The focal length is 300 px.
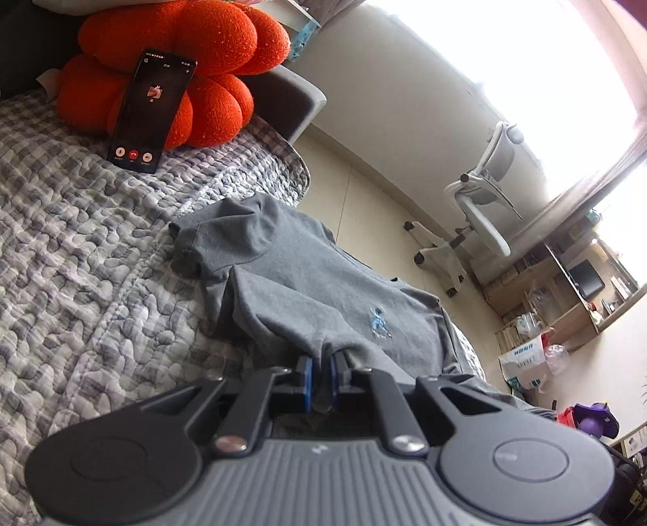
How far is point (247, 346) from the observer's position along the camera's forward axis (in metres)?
0.26

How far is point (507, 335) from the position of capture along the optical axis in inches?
71.77

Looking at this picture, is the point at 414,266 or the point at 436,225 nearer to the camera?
the point at 414,266

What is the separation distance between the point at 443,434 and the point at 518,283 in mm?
2475

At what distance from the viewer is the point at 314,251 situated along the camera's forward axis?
0.41 meters

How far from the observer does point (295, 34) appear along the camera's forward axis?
1210mm

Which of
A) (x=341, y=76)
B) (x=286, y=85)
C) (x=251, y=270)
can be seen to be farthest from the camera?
(x=341, y=76)

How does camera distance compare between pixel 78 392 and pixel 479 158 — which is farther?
pixel 479 158

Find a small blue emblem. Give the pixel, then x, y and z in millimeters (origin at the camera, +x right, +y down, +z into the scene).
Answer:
(378,322), at (82, 51, 409)

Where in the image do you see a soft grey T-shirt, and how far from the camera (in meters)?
(307, 283), 0.361 meters

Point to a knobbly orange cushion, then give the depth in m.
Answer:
(219, 37), 0.262 m

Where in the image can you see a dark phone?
(152, 111)

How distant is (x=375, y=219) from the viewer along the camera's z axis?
170.4 centimetres

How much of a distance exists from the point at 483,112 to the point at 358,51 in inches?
37.15

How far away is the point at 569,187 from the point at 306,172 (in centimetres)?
225.5

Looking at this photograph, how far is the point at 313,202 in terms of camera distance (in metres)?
1.39

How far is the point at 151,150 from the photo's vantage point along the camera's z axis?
0.31 metres

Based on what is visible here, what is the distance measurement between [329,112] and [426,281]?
1.29 meters

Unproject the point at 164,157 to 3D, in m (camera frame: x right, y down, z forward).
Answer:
(-0.221, -0.183, 0.364)

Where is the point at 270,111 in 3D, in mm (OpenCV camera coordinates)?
(-102, -366, 560)

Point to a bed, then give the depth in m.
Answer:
(81, 259), 0.216 m

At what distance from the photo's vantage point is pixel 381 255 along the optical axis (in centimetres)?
147.3
